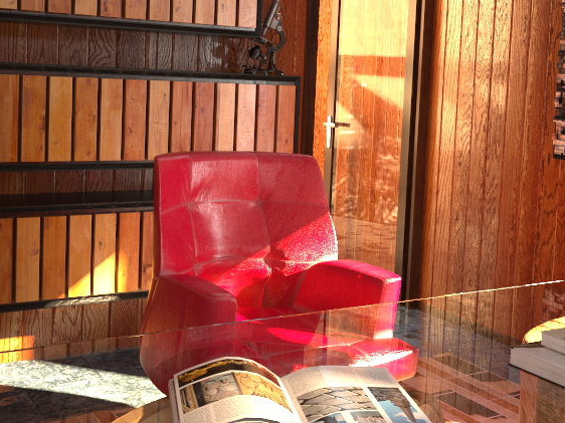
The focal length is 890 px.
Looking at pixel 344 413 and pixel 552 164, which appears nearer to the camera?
pixel 344 413

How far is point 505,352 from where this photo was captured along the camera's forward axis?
1.94 meters

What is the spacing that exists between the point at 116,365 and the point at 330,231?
117cm

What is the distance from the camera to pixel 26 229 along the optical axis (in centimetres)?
335

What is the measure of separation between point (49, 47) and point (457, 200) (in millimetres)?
2034

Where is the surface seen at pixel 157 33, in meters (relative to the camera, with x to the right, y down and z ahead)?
(-0.53, -0.75, 3.79)

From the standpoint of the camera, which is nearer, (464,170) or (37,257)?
(37,257)

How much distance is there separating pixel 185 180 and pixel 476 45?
200 centimetres

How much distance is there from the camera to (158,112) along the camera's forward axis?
3.51 metres

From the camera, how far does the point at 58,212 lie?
3419mm

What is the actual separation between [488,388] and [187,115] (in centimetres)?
213

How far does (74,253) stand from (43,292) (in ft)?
0.58

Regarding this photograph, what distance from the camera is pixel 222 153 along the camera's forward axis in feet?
9.47

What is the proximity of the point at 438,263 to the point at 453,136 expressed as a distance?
66 centimetres

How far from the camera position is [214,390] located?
5.15 ft

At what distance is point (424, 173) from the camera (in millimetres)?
4582

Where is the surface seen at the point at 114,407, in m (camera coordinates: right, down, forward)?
(-0.29, 0.33, 1.59)

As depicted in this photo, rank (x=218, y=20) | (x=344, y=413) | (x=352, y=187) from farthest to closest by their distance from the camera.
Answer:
(x=352, y=187), (x=218, y=20), (x=344, y=413)

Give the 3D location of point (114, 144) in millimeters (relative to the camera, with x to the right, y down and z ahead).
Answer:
(-635, -258, 3448)

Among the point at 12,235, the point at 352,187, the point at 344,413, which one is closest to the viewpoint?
the point at 344,413

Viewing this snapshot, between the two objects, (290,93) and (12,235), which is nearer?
(12,235)

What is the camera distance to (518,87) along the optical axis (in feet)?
13.0

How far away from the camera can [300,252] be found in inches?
112
